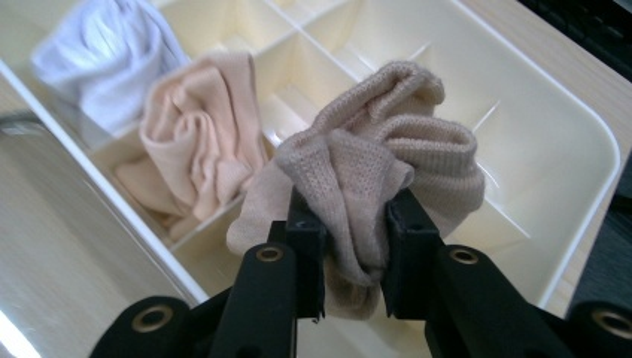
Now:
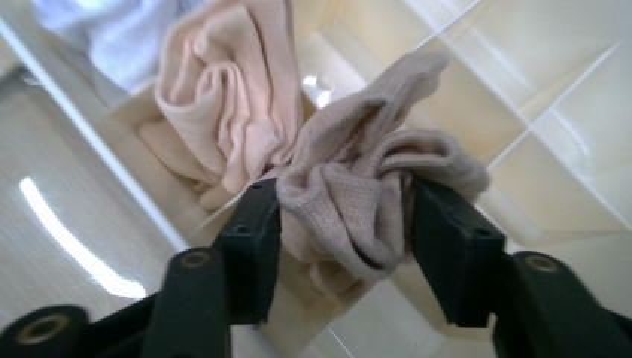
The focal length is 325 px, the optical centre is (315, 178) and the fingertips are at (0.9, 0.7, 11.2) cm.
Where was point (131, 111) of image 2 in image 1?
[112, 152]
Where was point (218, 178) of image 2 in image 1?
[189, 209]
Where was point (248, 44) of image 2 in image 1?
[218, 97]
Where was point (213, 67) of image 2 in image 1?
[189, 115]
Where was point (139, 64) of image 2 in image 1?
[124, 112]
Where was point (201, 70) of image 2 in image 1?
[178, 117]
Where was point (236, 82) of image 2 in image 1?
[207, 127]
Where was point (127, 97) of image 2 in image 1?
[111, 139]
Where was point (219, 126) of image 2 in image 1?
[193, 161]
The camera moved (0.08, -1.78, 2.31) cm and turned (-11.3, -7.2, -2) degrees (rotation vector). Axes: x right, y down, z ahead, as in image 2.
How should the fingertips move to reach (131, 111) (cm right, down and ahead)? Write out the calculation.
In image 1: (112, 152)
Lens distortion: small
Without the rotation = (112, 152) rotated by (11.3, 7.2, 2) degrees = (161, 83)
Disparity in x = 161 - 131 = 30 px
Pixels from centre = 161 - 315 = -154 px
Depth = (focal length × move right - pixels from centre × move ahead) / disparity = (325 × 0.08 - (-154) × 2.31) / 30 = (26 - (-355.74)) / 30 = 381.74 / 30 = 12.7 cm
Right of the camera = (x - centre x) × depth / focal length = (131 - 315) × 12.7 / 325 = -7.2 cm
Down from the camera = (y - centre y) × depth / focal length = (111 - 178) × 12.7 / 325 = -2.6 cm
From the fingertips = (right, down, depth) - fingertips = (-7.2, -2.6, 12.7) - (0.9, 0.7, 11.2) = (-8.1, -3.3, 1.5) cm
If I closed now, would that point be between the fingertips? no
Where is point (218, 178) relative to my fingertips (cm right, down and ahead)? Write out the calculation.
In image 1: (189, 209)
Lens distortion: small
Without the rotation = (189, 209) rotated by (11.3, 7.2, 2) degrees = (234, 141)
Disparity in y = 141 - 178 = -37 px
Pixels from centre = 141 - 178 = -37 px
Depth = (focal length × move down - pixels from centre × move ahead) / disparity = (325 × (-1.78) - (-37) × 2.31) / (-37) = (-578.5 - (-85.47)) / (-37) = -493.03 / (-37) = 13.3 cm
Right of the camera = (x - centre x) × depth / focal length = (218 - 315) × 13.3 / 325 = -4.0 cm
Down from the camera = (y - centre y) × depth / focal length = (178 - 178) × 13.3 / 325 = 0.0 cm
From the fingertips = (right, down, depth) - fingertips = (-4.0, 0.0, 13.3) - (0.9, 0.7, 11.2) = (-4.9, -0.7, 2.1) cm
If I closed now, would that point be between the fingertips? no
